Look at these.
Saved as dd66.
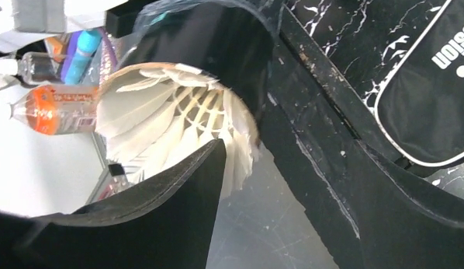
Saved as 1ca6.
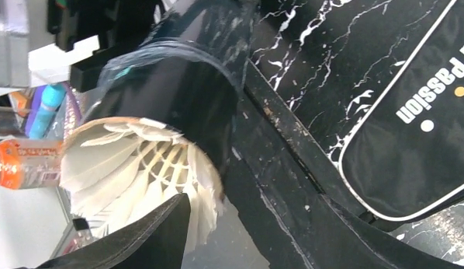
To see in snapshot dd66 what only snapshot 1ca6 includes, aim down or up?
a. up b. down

a. up

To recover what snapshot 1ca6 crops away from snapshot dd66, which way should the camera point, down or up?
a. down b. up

a. down

